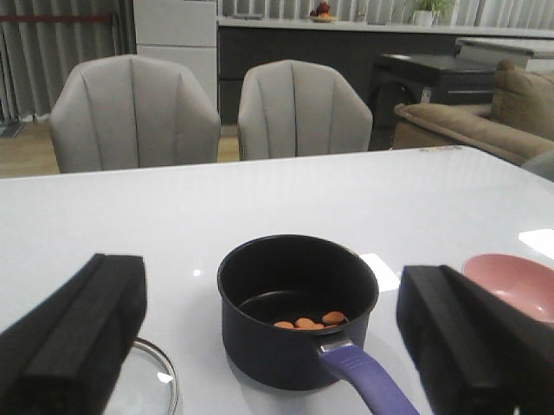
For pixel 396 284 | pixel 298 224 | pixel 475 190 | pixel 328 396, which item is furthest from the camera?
pixel 475 190

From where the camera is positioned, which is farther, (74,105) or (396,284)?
(74,105)

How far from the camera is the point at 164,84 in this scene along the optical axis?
1334 millimetres

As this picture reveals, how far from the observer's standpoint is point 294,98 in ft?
4.849

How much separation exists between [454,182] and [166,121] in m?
0.867

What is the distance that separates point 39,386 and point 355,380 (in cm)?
28.8

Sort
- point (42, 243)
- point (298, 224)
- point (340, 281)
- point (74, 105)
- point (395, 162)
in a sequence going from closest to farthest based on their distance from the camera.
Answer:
1. point (340, 281)
2. point (42, 243)
3. point (298, 224)
4. point (395, 162)
5. point (74, 105)

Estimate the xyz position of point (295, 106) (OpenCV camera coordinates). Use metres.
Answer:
(0.062, -0.285, 1.482)

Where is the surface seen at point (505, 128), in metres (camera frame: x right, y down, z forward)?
(0.843, -0.222, 1.587)

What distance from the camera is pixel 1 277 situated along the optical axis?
0.557 metres

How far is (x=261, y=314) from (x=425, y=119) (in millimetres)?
1549

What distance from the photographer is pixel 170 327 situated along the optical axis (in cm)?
48.7

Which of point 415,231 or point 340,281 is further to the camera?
point 415,231

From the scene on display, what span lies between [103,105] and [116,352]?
1.314 meters

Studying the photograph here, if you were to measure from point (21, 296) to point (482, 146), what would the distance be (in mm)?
1540

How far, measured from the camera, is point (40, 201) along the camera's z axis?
2.471ft

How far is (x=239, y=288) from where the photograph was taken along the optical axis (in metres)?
0.506

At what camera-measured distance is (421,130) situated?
1.859 m

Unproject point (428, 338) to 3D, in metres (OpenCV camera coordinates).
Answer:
(0.032, 0.032, 0.092)

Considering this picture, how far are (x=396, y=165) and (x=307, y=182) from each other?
0.855ft

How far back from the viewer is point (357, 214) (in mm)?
777

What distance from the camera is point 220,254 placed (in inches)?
24.87

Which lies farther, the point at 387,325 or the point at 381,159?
the point at 381,159
